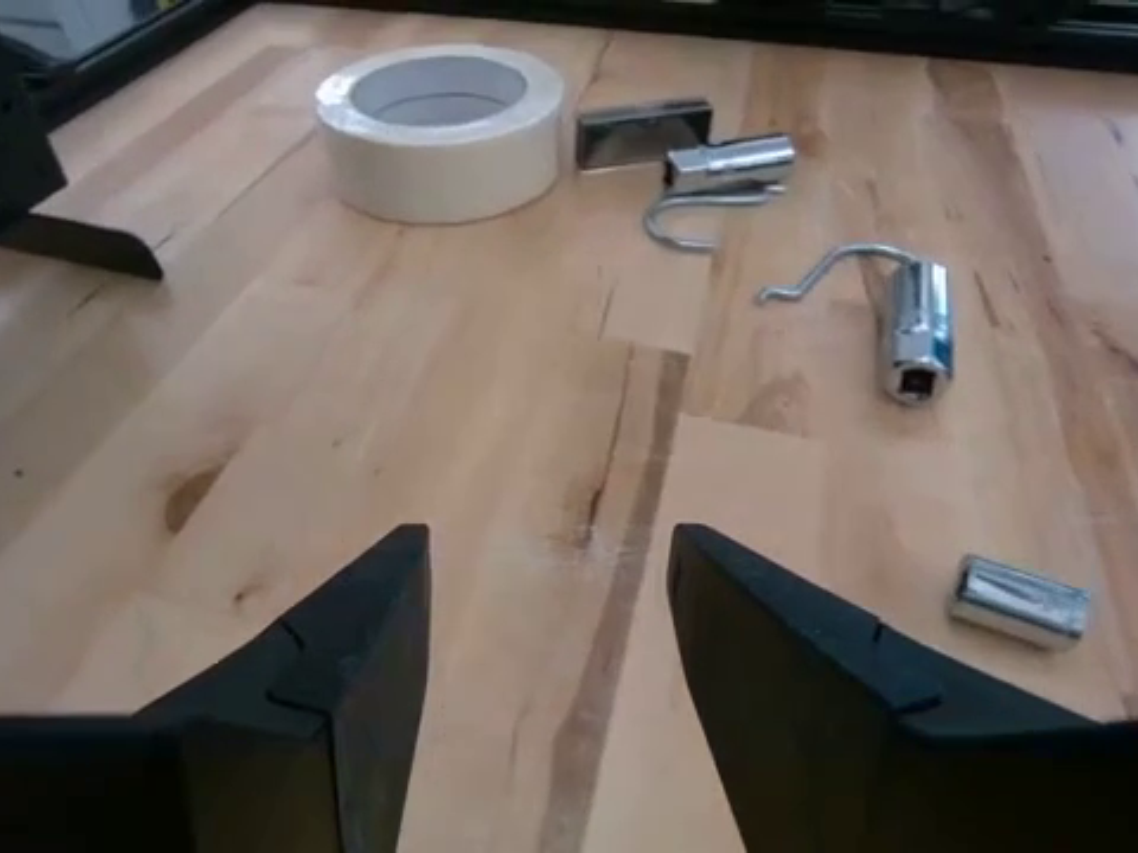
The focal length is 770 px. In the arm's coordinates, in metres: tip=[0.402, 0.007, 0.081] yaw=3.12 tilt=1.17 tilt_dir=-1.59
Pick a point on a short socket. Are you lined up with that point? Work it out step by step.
Short socket: pixel (1023, 600)
Where the gripper would land if lowered straight down: (539, 810)
Error right in the image ~ 0.121 m
Error up in the image ~ 0.043 m
Image right, in the arm's axes = (cos(yaw), sin(yaw)) = (cos(3.12), sin(3.12)) = (-1.000, 0.022)
Image up, in the arm's axes = (-sin(yaw), cos(yaw)) = (-0.022, -1.000)
Move = error right * image right + error up * image up = 0.121 * (-1.000, 0.022) + 0.043 * (-0.022, -1.000) = (-0.122, -0.040) m
Target = tip + move = (0.402, 0.007) + (-0.122, -0.040) = (0.280, -0.033) m
Length of the move = sqrt((-0.122)**2 + (-0.040)**2) = 0.128 m
Lined up (within 0.02 m)? 0.128 >= 0.02, so no
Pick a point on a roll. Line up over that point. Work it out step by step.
Roll: pixel (435, 100)
Where the gripper would land if lowered straight down: (539, 810)
Error right in the image ~ -0.038 m
Error up in the image ~ 0.336 m
Image right, in the arm's axes = (cos(yaw), sin(yaw)) = (cos(3.12), sin(3.12)) = (-1.000, 0.022)
Image up, in the arm's axes = (-sin(yaw), cos(yaw)) = (-0.022, -1.000)
Move = error right * image right + error up * image up = -0.038 * (-1.000, 0.022) + 0.336 * (-0.022, -1.000) = (0.031, -0.337) m
Target = tip + move = (0.402, 0.007) + (0.031, -0.337) = (0.433, -0.330) m
Length of the move = sqrt(0.031**2 + (-0.337)**2) = 0.338 m
Lined up before moving (within 0.02 m)? 0.338 >= 0.02, so no
